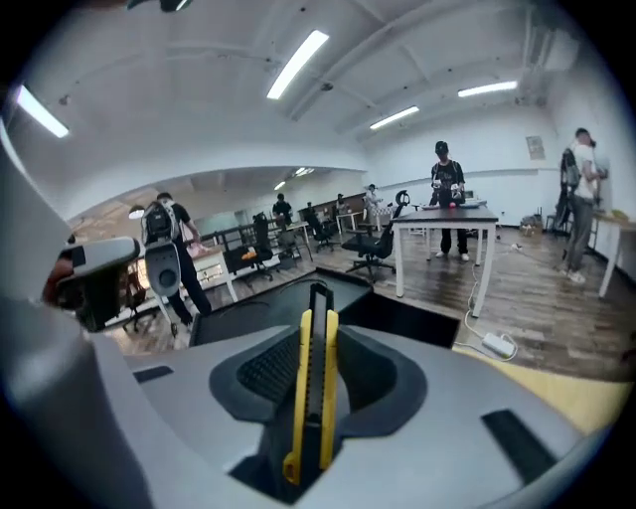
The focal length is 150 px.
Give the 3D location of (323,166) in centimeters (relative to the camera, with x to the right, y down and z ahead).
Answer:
(14.5, -224.9, 359.2)

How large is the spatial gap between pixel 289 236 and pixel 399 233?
87.23 inches

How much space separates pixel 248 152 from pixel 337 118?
8.332 feet

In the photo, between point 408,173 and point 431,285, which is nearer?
point 431,285

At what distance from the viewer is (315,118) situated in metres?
3.10

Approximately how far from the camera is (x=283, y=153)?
2968 mm

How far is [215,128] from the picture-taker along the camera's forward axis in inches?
81.65

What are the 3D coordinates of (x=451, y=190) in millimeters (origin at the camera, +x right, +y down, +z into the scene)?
(1695, -791, 1443)

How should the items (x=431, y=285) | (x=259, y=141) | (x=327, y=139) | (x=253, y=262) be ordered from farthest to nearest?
(x=327, y=139) > (x=259, y=141) > (x=253, y=262) > (x=431, y=285)

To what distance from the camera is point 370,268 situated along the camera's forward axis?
5.907ft

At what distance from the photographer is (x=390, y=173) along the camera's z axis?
4126 mm

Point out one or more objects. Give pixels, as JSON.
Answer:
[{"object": "yellow knife", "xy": [315, 389]}]

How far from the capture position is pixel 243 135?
95.40 inches

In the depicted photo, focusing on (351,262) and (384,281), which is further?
(351,262)

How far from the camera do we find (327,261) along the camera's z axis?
2.75m

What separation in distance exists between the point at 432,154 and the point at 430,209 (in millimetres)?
3058

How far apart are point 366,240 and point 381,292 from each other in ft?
2.42

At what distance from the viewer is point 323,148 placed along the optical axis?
354.4cm
